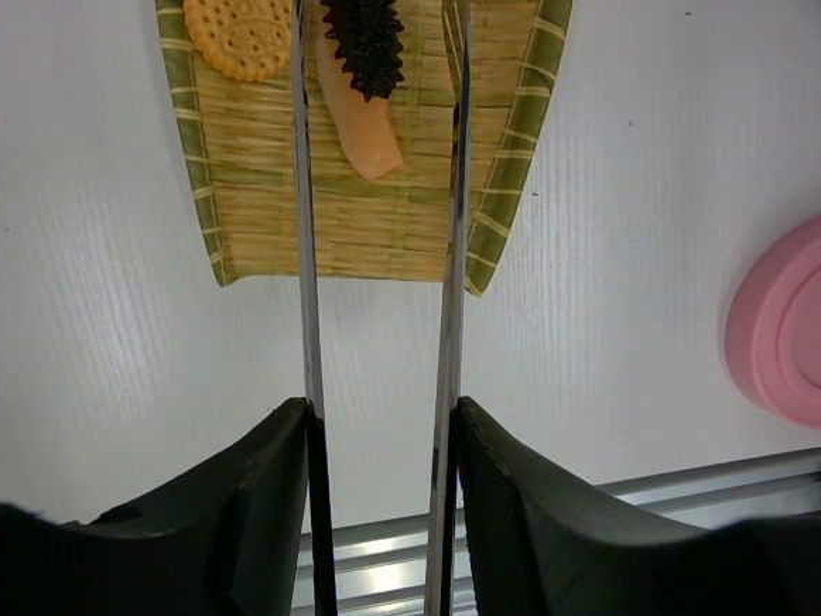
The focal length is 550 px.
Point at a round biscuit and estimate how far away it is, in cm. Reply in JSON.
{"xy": [239, 36], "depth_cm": 22.2}
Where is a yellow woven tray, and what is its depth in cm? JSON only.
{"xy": [341, 226], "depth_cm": 25.6}
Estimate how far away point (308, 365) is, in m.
0.295
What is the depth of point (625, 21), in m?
0.259
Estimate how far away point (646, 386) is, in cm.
31.8
